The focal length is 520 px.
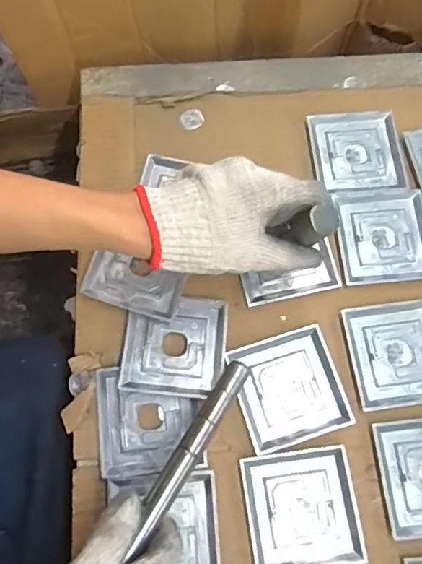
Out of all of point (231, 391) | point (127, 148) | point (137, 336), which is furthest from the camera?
point (127, 148)

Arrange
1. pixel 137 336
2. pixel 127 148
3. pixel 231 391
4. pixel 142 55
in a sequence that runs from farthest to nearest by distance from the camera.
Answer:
pixel 142 55
pixel 127 148
pixel 137 336
pixel 231 391

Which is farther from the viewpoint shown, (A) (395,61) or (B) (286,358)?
(A) (395,61)

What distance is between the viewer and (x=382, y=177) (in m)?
0.52

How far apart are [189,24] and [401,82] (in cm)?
23.8

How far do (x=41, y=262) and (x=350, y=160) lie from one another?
82.8 centimetres

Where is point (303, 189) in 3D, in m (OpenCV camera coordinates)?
(0.070, -0.070, 0.392)

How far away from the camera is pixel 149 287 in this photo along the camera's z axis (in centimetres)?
47.9

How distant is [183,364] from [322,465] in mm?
144

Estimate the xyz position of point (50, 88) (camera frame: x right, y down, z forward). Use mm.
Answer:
(-193, -232, 598)

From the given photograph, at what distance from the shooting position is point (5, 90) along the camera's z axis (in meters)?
0.72

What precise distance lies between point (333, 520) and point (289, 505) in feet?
0.12

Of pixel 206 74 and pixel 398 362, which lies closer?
pixel 398 362

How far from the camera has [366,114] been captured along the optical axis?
1.758ft

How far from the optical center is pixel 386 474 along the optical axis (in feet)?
1.50

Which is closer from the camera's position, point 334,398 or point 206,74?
point 334,398

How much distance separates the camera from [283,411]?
0.47 meters

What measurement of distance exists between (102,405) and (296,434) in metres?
0.17

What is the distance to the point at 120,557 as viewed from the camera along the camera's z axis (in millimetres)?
358

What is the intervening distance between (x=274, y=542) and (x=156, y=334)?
19.3 centimetres

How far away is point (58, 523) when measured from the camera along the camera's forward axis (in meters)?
0.47

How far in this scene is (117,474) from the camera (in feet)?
1.46

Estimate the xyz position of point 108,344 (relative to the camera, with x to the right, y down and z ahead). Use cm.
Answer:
(-9.4, 5.7, 47.8)
